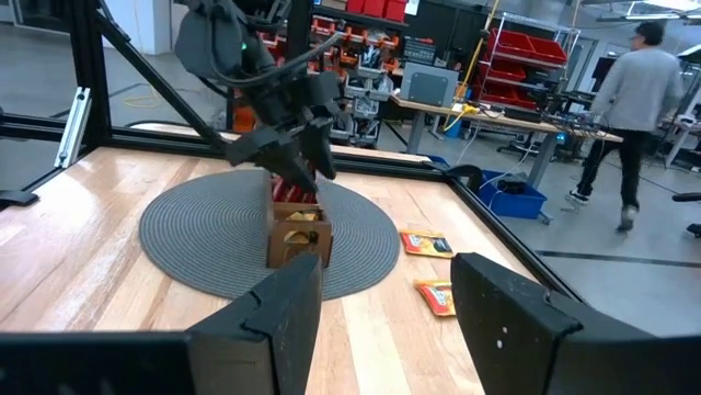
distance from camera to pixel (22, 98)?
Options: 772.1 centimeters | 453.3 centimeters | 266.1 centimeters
266.1 centimeters
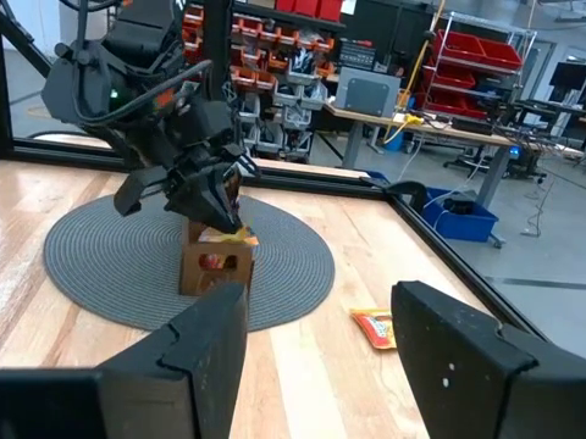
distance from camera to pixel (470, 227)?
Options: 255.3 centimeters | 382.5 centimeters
255.3 centimeters
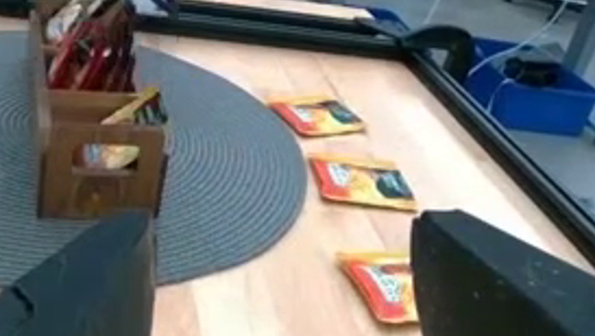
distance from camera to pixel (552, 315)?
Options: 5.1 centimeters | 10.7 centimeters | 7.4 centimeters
7.4 centimeters
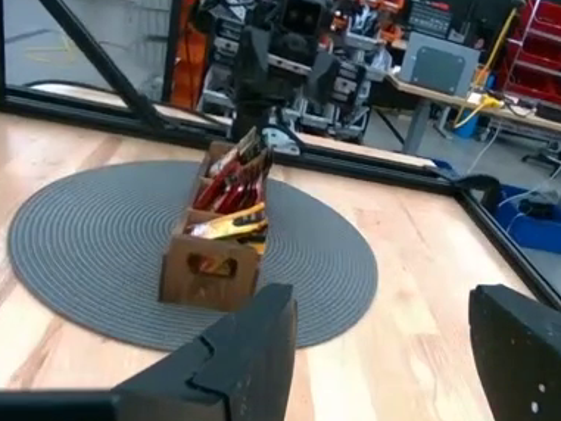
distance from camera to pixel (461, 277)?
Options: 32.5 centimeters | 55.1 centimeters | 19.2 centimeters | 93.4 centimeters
55.1 centimeters
